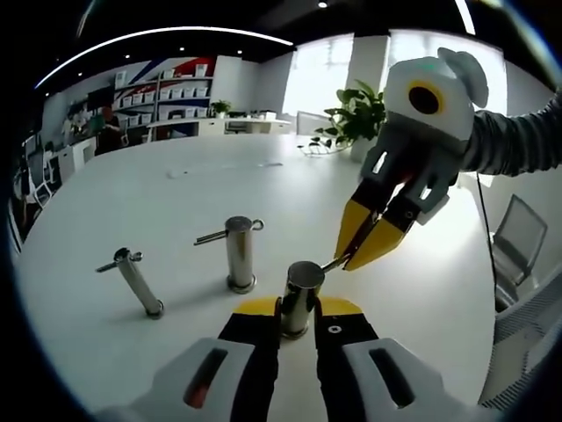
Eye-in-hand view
(1) Is it pixel (x=311, y=56) or pixel (x=279, y=236) that's closer to the camera?
Solution: pixel (x=279, y=236)
(2) How far off is pixel (x=206, y=203) from whoever took this picture?
Solution: approx. 26.2 cm
(3) distance camera pixel (x=293, y=316)
Solution: approx. 10.6 cm
(4) Pixel (x=305, y=243) — depth?
Solution: approx. 21.8 cm
(5) Which is nearest the camera out of pixel (x=176, y=211) and pixel (x=334, y=141)?
Solution: pixel (x=176, y=211)
(6) How much is the distance from pixel (x=334, y=141) to pixel (x=305, y=243)?
Solution: approx. 75.7 cm
